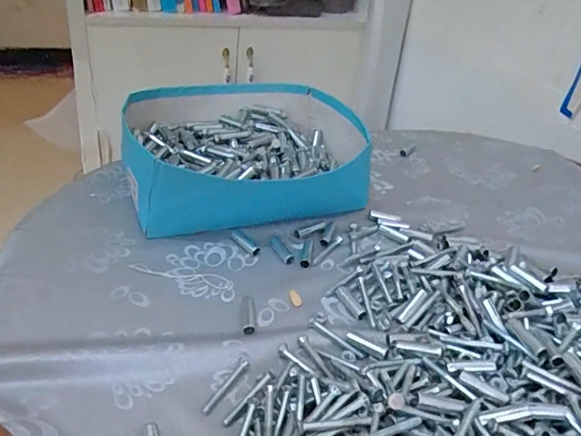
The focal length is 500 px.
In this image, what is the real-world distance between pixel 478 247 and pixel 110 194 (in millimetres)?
441

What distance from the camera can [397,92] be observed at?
138.6 centimetres

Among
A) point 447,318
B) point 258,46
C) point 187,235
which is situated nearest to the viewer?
point 447,318

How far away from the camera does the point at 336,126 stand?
725 millimetres

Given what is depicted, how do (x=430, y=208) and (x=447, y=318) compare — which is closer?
(x=447, y=318)

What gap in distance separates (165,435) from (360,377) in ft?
0.507

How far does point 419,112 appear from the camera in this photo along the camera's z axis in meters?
1.288

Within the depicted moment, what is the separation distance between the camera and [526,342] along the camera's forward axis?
0.451 meters

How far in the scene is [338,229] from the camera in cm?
59.5

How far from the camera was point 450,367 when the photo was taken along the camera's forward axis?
42.8 centimetres

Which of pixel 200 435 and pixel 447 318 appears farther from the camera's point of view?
pixel 447 318

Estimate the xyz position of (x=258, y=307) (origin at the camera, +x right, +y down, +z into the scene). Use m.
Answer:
(-0.031, 0.085, 0.477)

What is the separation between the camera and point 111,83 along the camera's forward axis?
1.115 metres

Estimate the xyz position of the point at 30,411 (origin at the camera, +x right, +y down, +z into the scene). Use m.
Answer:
(-0.192, 0.143, 0.360)

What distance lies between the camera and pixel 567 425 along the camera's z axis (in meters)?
0.392

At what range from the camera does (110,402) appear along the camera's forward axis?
1.230ft

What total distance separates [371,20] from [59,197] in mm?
1019

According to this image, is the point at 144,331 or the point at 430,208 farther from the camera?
the point at 430,208

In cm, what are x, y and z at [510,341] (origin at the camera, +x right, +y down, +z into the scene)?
(19.2, 10.8, 44.7)

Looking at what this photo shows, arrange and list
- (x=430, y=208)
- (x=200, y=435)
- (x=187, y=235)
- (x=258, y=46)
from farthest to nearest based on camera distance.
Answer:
(x=258, y=46), (x=430, y=208), (x=187, y=235), (x=200, y=435)

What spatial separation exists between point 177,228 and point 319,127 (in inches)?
11.73

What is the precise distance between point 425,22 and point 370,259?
96.7cm

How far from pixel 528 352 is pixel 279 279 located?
0.773ft
